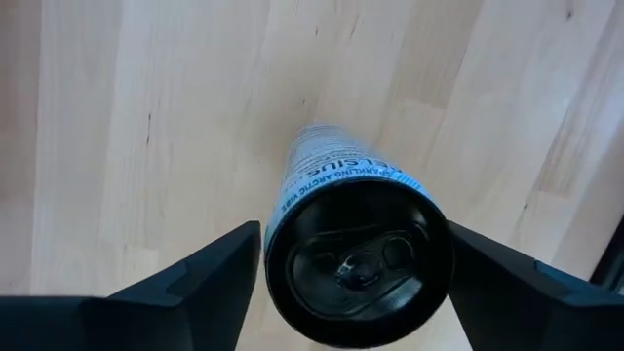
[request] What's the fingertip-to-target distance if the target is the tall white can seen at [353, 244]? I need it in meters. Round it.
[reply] Approximately 0.02 meters.
